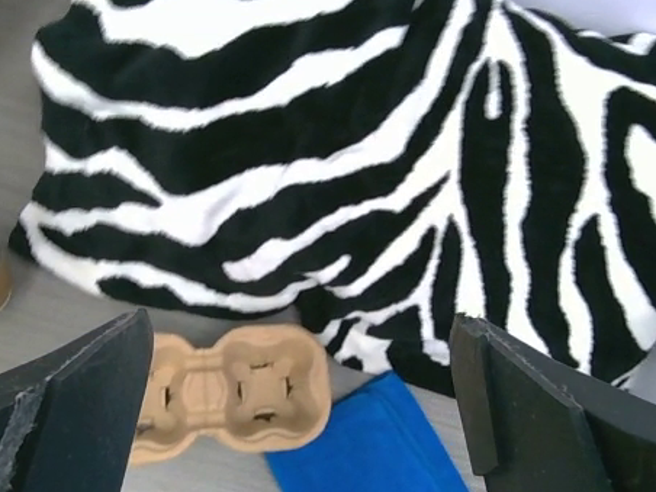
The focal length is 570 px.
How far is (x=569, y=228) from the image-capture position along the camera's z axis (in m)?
0.459

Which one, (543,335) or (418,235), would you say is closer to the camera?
(418,235)

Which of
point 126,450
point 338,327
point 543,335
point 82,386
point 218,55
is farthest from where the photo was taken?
point 338,327

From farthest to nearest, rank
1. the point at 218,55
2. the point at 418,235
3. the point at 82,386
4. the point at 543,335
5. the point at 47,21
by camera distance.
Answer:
the point at 47,21 → the point at 543,335 → the point at 418,235 → the point at 218,55 → the point at 82,386

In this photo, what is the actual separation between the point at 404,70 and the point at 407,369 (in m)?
0.292

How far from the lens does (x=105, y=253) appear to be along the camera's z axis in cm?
50.9

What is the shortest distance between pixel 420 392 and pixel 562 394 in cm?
50.2

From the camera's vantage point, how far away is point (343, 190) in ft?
1.418

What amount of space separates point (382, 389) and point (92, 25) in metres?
0.405

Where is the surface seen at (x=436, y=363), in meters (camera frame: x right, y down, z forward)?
(0.109, 0.119, 0.576)

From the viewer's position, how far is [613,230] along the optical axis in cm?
46.7

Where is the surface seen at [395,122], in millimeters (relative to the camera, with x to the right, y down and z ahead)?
(50, -92, 427)

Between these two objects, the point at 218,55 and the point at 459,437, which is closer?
the point at 218,55

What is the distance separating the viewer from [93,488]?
10.9 cm

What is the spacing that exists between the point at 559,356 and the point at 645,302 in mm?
89

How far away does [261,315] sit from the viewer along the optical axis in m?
0.546

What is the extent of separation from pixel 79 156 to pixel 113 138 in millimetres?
48

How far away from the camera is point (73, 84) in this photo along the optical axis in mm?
437

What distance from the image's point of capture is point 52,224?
0.516 meters

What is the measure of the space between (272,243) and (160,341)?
5.09 inches

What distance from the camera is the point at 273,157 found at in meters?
0.433

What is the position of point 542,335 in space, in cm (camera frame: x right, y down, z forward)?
(18.5, 7.8, 49.4)

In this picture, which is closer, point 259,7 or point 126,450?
point 126,450
